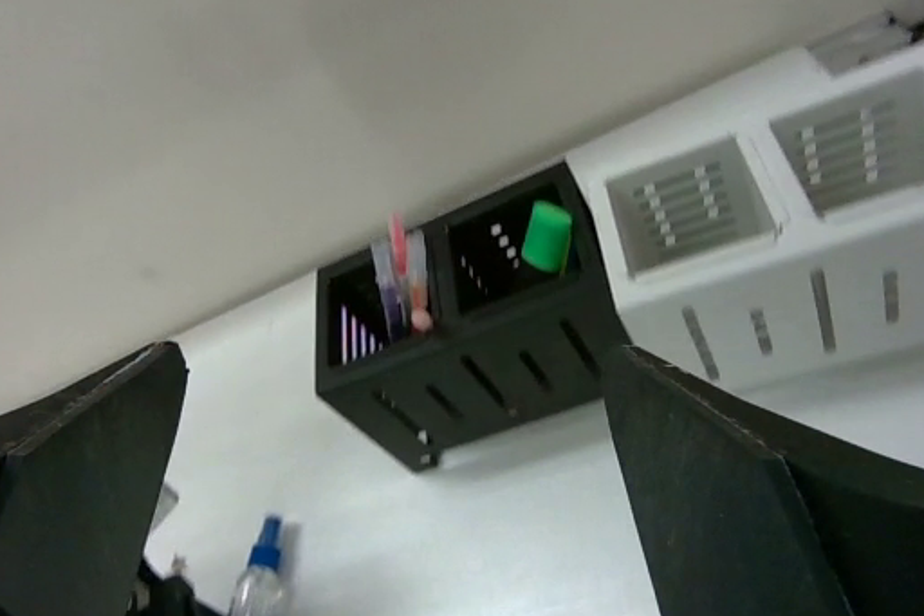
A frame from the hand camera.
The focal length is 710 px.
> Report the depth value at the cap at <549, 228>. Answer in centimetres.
40.9 cm
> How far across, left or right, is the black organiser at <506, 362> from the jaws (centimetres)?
right by 6.8 cm
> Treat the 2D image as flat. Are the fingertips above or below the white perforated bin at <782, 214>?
below
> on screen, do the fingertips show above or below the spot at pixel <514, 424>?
above
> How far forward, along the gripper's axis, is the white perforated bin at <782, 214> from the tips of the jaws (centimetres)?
16.3 cm
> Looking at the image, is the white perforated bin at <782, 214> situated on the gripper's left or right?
right
